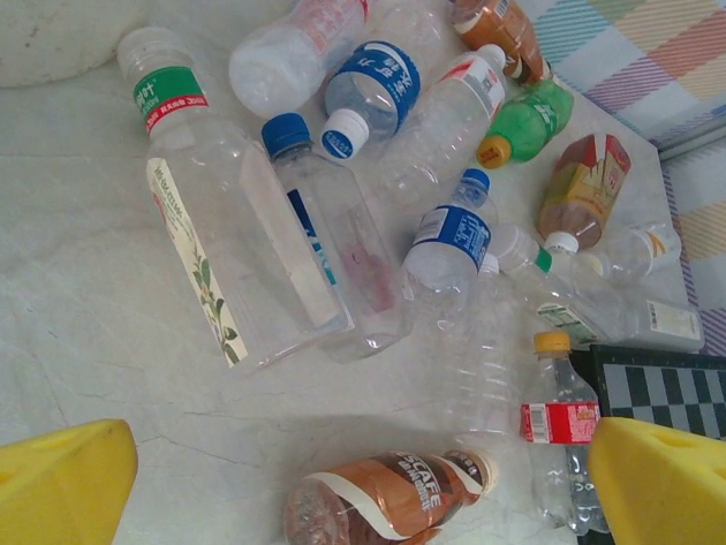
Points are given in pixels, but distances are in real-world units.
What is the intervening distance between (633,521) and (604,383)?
395mm

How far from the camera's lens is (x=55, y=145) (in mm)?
244

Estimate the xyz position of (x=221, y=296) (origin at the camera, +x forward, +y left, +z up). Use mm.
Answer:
(218, 68, -12)

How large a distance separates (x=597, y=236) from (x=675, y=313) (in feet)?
0.489

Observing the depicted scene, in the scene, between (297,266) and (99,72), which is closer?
(297,266)

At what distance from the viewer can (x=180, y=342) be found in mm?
257

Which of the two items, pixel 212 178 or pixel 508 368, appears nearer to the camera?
pixel 212 178

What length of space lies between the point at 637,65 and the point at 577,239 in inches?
14.18

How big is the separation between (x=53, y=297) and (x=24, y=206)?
0.050 metres

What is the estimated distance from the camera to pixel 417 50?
0.452 meters

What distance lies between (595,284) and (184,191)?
0.386m

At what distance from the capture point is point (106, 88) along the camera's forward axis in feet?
0.877

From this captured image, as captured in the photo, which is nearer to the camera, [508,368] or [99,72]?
[99,72]

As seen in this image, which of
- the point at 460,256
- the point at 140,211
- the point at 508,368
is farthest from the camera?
the point at 508,368

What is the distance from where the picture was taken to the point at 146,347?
0.809 feet

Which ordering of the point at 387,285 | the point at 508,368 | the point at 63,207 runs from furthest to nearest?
the point at 508,368 > the point at 387,285 > the point at 63,207

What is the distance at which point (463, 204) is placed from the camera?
0.368 m

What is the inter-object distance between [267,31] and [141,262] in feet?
0.525

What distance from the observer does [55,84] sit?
9.87 inches

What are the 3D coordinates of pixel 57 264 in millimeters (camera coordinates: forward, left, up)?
(231, 159, 4)

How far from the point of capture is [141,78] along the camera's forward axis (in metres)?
0.248

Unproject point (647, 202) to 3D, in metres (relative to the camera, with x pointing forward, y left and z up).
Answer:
(0.697, -0.438, 0.109)

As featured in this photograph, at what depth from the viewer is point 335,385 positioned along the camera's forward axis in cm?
30.9
